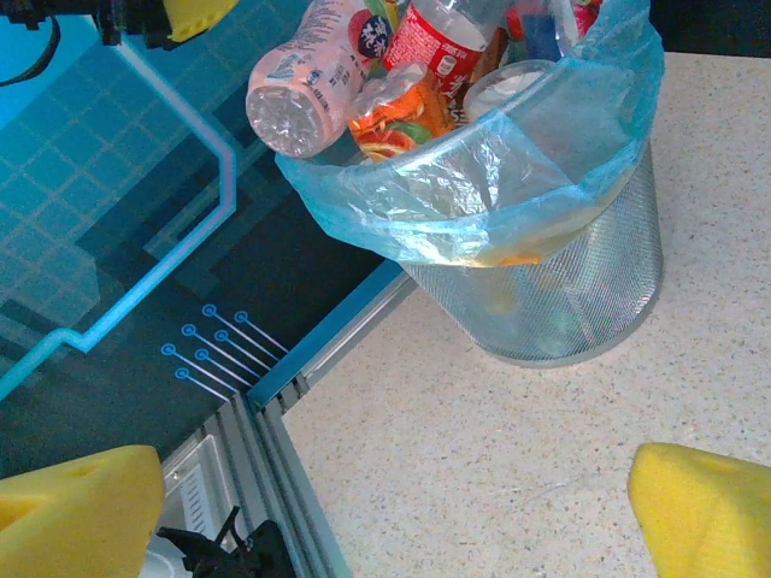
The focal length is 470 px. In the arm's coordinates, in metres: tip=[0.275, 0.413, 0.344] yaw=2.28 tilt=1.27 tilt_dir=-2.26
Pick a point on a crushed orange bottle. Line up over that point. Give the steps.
Crushed orange bottle: pixel (392, 121)
Where the gripper would land: below the picture
Gap right in the picture ≈ -0.019 m
Gap up in the picture ≈ 0.228 m
Picture right, in the arm's axes = (cos(yaw), sin(yaw)) = (cos(2.28), sin(2.28)) = (-0.651, 0.759)
Picture up, in the arm's axes = (-sin(yaw), cos(yaw)) = (-0.759, -0.651)
Move = gap right × picture right + gap up × picture up = -0.019 × (-0.651, 0.759) + 0.228 × (-0.759, -0.651) = (-0.161, -0.163) m
Goal = tip + move = (0.275, 0.413) + (-0.161, -0.163) = (0.114, 0.250) m
Length of the move = √((-0.161)² + (-0.163)²) = 0.229 m
Lined up before the move (within 0.02 m)? 0.229 ≥ 0.02, so no
